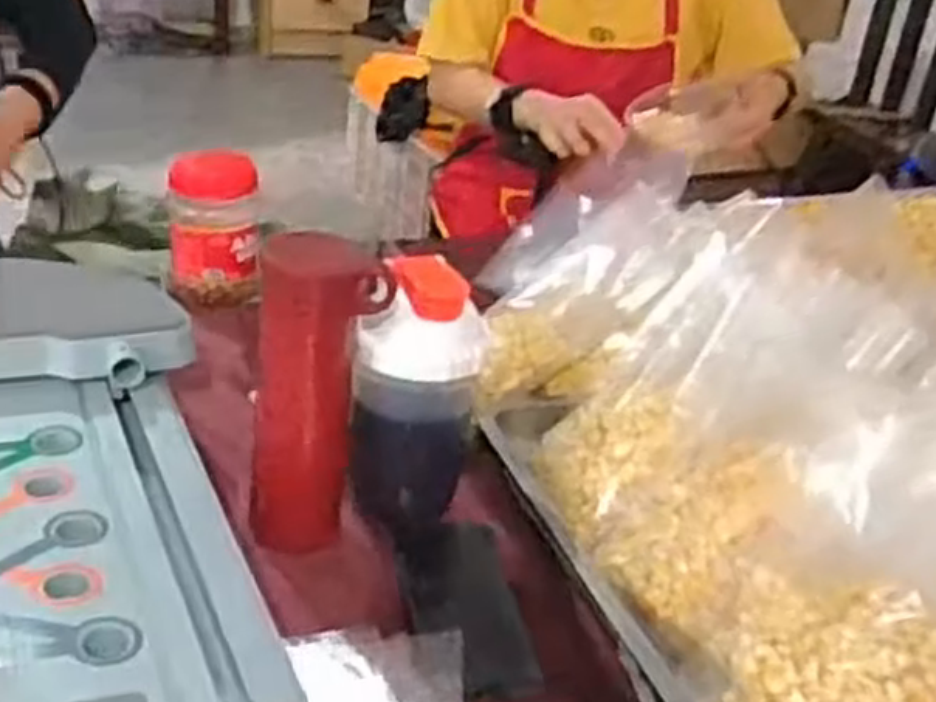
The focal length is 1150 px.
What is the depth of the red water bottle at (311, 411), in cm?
76.6
